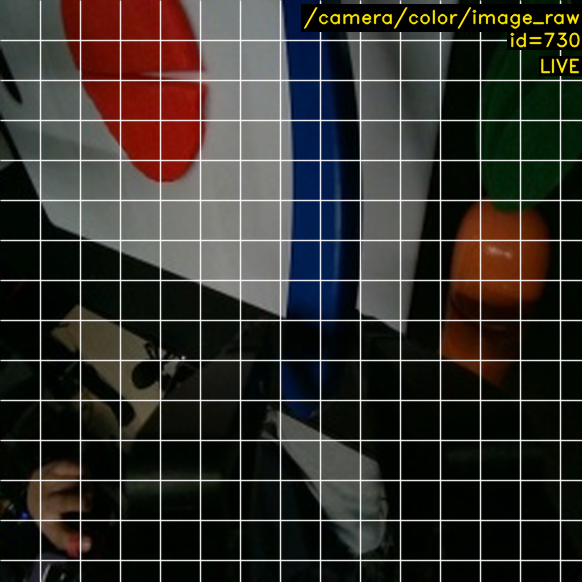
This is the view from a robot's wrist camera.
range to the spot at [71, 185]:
33.8 centimeters
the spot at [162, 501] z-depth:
7.0 centimeters
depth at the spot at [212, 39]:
19.2 centimeters
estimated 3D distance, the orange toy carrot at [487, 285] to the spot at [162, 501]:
14.4 centimeters
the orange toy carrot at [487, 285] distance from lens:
15.6 centimeters
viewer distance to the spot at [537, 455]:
7.1 centimeters
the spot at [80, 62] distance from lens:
24.2 centimeters
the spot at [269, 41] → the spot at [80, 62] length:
15.1 centimeters
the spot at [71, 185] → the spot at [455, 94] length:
33.8 centimeters
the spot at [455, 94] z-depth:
14.9 centimeters
